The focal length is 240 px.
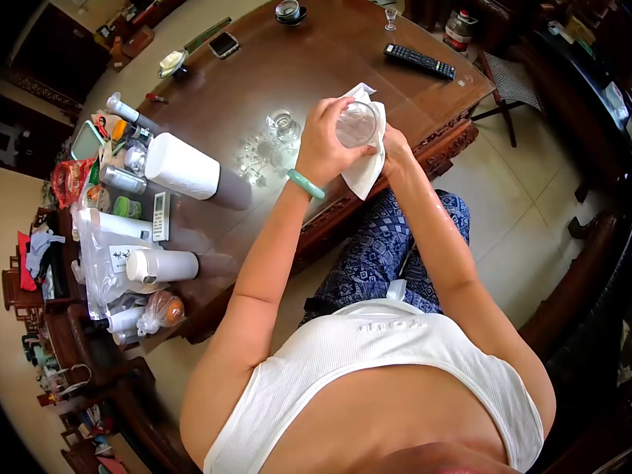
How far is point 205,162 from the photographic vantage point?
0.463 meters

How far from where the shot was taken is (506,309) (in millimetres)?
1077

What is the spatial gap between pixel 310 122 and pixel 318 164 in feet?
0.216

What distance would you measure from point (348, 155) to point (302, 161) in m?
0.068

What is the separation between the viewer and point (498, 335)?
0.679 feet

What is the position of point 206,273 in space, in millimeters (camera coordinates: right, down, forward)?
(-247, 82, 503)

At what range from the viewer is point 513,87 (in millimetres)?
623

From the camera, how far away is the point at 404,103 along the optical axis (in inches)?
17.11

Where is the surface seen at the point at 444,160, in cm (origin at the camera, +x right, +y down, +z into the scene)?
(39.3, -23.5, 64.6)

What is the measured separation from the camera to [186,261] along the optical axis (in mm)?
463

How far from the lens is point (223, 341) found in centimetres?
25.5

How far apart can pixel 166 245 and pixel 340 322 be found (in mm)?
479

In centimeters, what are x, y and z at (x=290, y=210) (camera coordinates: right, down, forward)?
(-3.7, -3.8, 34.7)

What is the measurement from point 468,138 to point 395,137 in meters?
0.489

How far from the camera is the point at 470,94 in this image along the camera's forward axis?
405 mm

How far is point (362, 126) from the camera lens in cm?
38.2
